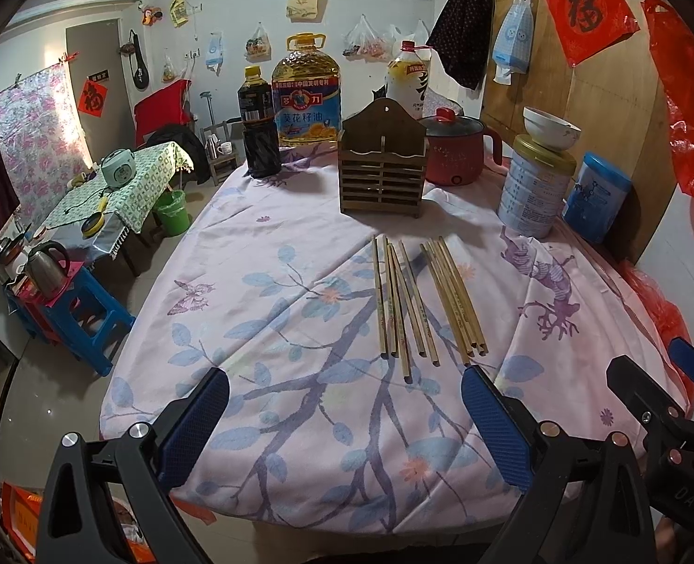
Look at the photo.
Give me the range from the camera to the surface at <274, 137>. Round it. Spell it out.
fifty-eight centimetres
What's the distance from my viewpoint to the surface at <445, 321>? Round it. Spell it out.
thirty-four centimetres
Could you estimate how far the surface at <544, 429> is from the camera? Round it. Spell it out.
six centimetres
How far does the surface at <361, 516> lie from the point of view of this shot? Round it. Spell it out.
nineteen centimetres
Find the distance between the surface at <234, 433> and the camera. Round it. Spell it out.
twenty-four centimetres
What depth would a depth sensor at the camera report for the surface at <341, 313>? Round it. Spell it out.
thirty-five centimetres
